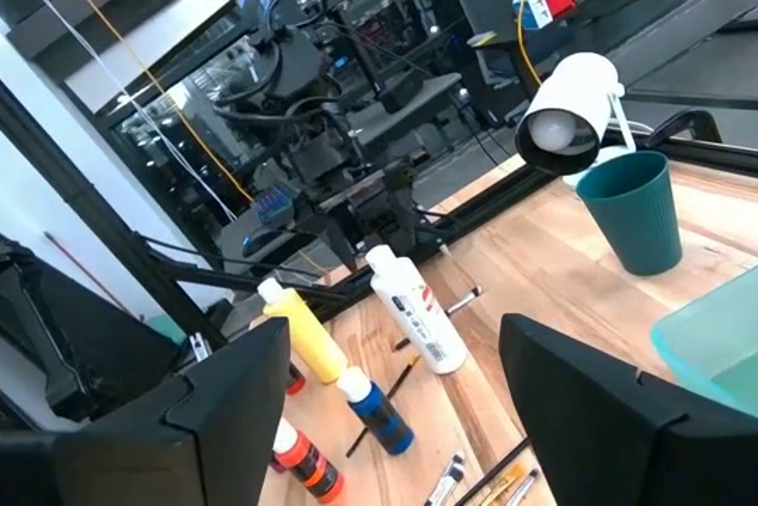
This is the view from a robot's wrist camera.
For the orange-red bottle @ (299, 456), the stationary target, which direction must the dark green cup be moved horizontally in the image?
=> left
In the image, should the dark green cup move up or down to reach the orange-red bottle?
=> down
